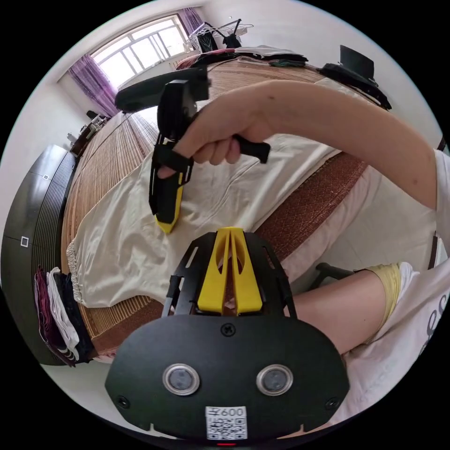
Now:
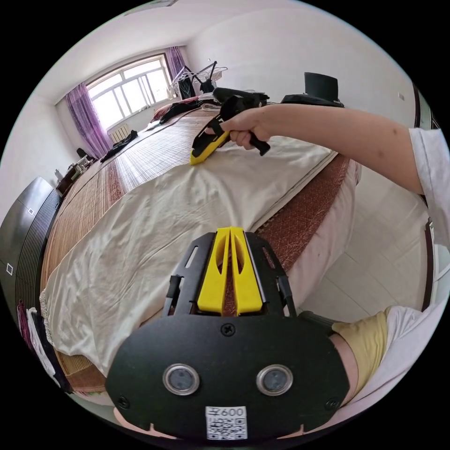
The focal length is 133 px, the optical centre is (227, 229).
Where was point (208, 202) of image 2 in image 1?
[290, 137]
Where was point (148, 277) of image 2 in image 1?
[250, 186]
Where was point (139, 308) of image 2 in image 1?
[244, 212]
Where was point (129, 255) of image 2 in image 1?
[219, 170]
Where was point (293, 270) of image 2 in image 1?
[351, 194]
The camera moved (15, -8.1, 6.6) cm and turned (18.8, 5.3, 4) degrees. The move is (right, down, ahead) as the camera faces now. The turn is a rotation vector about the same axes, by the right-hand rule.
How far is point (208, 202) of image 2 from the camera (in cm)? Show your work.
Match in image 1: (290, 137)
Lens distortion: too large to triangulate
Depth by eye ≈ 26.0 cm
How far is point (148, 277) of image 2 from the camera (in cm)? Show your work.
Match in image 1: (250, 186)
Lens distortion: too large to triangulate
Depth by eye ≈ 19.2 cm
